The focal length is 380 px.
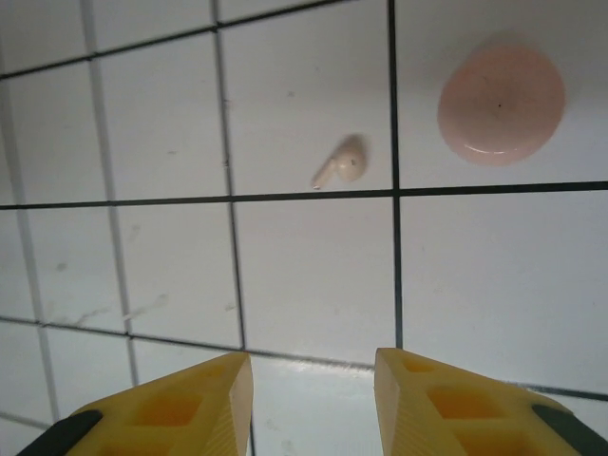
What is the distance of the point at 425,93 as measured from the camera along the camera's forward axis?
18.3 centimetres

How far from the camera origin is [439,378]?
0.237 feet

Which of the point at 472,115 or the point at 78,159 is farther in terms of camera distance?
the point at 78,159

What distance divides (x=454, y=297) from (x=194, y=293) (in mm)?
164

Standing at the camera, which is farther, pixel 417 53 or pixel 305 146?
pixel 305 146

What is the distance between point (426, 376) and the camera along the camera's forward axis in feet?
0.241

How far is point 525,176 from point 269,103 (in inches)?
5.41

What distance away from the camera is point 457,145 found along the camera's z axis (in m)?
0.168

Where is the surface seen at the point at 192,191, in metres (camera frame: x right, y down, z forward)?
(-0.072, -0.026, 0.241)

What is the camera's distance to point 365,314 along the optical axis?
0.212 meters

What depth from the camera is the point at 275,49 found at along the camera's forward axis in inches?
8.14

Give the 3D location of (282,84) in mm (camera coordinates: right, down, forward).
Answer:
(-12, -82, 208)

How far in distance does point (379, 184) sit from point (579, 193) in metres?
0.090

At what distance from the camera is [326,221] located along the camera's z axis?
212 millimetres

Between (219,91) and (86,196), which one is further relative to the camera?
(86,196)

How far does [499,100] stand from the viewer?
0.508 ft

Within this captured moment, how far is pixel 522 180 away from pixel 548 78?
0.045 metres
